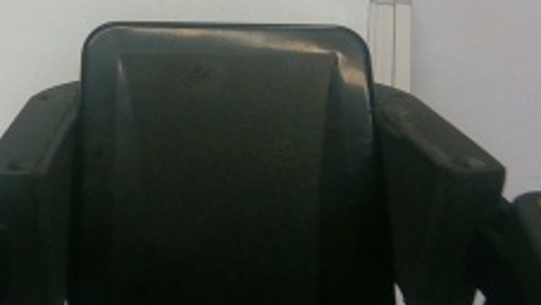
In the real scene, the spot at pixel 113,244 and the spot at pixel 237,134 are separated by 1 inch, point to point.
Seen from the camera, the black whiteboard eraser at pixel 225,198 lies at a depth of 3 inches.
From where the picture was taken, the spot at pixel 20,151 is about 3 inches away.
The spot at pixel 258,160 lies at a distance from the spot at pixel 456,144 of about 1 inch.
